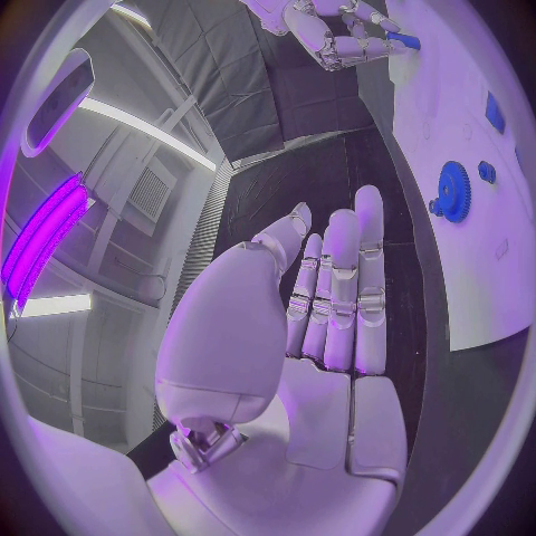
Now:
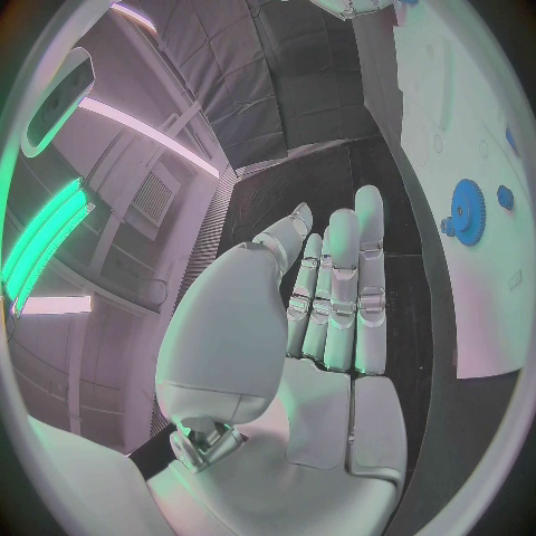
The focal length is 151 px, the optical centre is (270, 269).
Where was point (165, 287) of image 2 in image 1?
[164, 282]
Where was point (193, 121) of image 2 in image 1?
[188, 115]
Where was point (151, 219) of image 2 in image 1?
[148, 215]
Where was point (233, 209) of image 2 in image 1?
[230, 202]
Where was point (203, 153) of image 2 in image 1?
[199, 147]
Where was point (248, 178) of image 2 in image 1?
[245, 170]
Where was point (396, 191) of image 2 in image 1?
[392, 181]
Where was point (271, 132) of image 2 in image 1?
[267, 124]
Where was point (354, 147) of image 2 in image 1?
[350, 139]
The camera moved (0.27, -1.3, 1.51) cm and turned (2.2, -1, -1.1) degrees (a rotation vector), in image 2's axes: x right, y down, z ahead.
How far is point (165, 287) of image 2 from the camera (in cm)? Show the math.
In image 1: (164, 282)
Lens distortion: too large to triangulate
Depth by eye ≈ 138.3 cm
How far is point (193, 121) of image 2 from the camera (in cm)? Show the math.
In image 1: (188, 115)
Lens distortion: too large to triangulate
Depth by eye ≈ 201.8 cm
